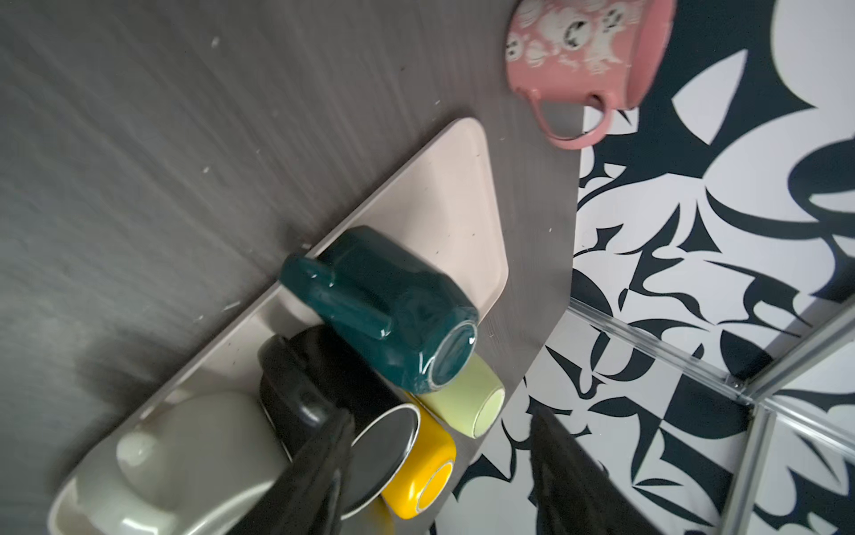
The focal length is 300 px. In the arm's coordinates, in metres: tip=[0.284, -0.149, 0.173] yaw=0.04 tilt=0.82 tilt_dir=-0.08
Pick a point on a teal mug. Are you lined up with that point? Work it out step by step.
Teal mug: pixel (393, 305)
Spot straight below the gripper: (246, 244)
Error right in the image ≈ 0.045 m
Error up in the image ≈ -0.025 m
Image right, in the arm's axes = (cos(yaw), sin(yaw)) = (cos(0.04), sin(0.04)) = (0.999, 0.040)
Image up, in the arm's axes = (-sin(yaw), cos(yaw)) = (-0.040, 0.999)
Move = error right × image right + error up × image up = 0.045 × (0.999, 0.040) + (-0.025) × (-0.040, 0.999) = (0.046, -0.023) m
New position = tip + move = (0.284, -0.149) + (0.046, -0.023) = (0.330, -0.172) m
Distance to move = √(0.046² + (-0.023)²) = 0.051 m
Lined up (within 0.02 m)? 0.051 ≥ 0.02, so no
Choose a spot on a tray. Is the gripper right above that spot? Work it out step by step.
Tray: pixel (434, 208)
Spot straight below the gripper: (246, 244)
Error right in the image ≈ 0.164 m
Error up in the image ≈ -0.027 m (as if seen from straight overhead; perspective puts the point's pixel above the landing spot)
Image right, in the arm's axes = (cos(yaw), sin(yaw)) = (cos(0.04), sin(0.04)) = (0.999, 0.040)
Image up, in the arm's axes = (-sin(yaw), cos(yaw)) = (-0.040, 0.999)
Move = error right × image right + error up × image up = 0.164 × (0.999, 0.040) + (-0.027) × (-0.040, 0.999) = (0.165, -0.020) m
New position = tip + move = (0.284, -0.149) + (0.165, -0.020) = (0.449, -0.169) m
Distance to move = √(0.165² + (-0.020)²) = 0.166 m
Lined up (within 0.02 m)? 0.166 ≥ 0.02, so no
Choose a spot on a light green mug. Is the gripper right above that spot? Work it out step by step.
Light green mug: pixel (467, 404)
Spot straight below the gripper: (246, 244)
Error right in the image ≈ 0.118 m
Error up in the image ≈ -0.185 m
Image right, in the arm's axes = (cos(yaw), sin(yaw)) = (cos(0.04), sin(0.04)) = (0.999, 0.040)
Image up, in the arm's axes = (-sin(yaw), cos(yaw)) = (-0.040, 0.999)
Move = error right × image right + error up × image up = 0.118 × (0.999, 0.040) + (-0.185) × (-0.040, 0.999) = (0.125, -0.180) m
New position = tip + move = (0.284, -0.149) + (0.125, -0.180) = (0.409, -0.329) m
Distance to move = √(0.125² + (-0.180)²) = 0.219 m
Lined up (within 0.02 m)? 0.219 ≥ 0.02, so no
